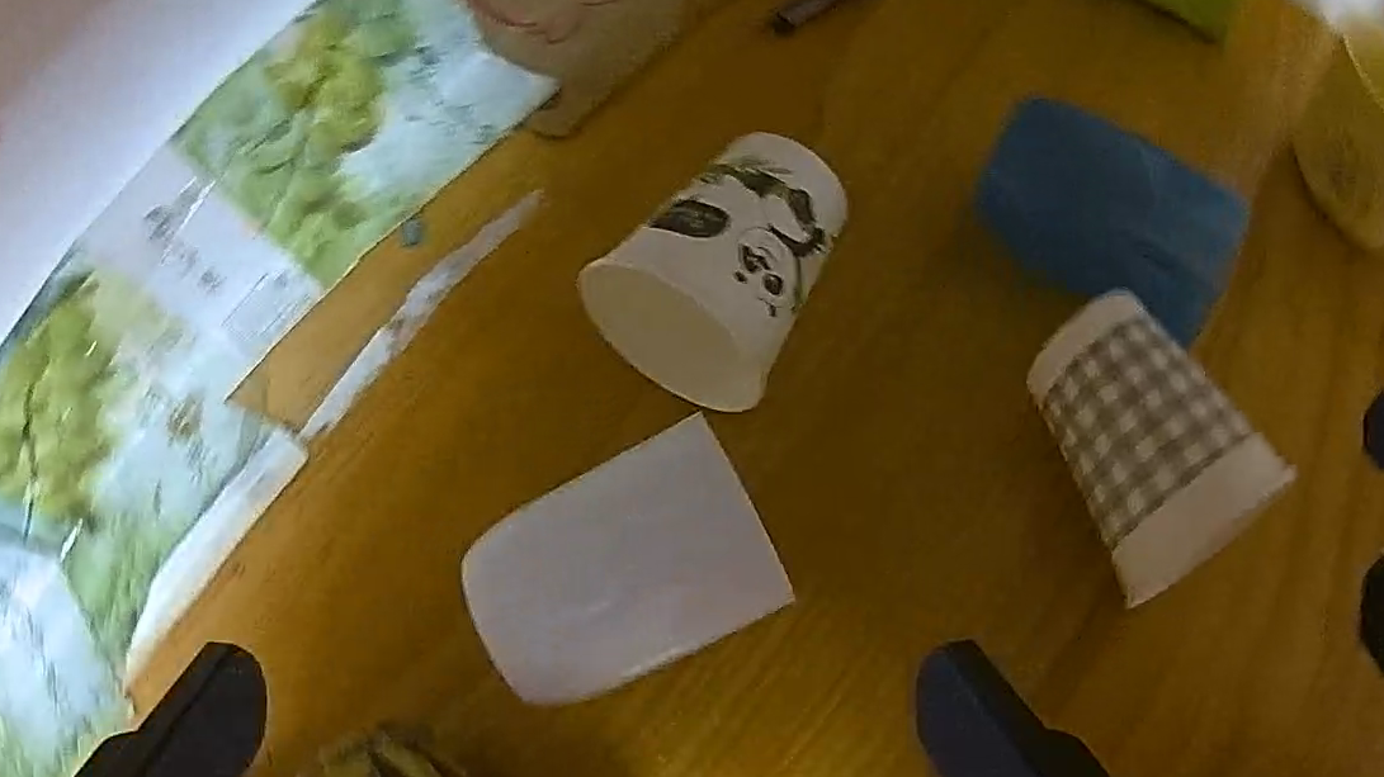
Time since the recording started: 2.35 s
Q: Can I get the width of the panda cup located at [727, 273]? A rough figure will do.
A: approx. 0.06 m
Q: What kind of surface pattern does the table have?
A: The table has a brown wood-grain pattern.
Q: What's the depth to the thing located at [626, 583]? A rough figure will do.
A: approx. 0.22 m
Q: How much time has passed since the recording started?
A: 2.35 seconds have passed since the recording started.
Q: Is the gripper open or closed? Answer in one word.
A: Open
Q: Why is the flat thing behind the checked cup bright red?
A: It isn't red; it's blue.
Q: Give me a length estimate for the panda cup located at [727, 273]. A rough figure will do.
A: approx. 0.10 m
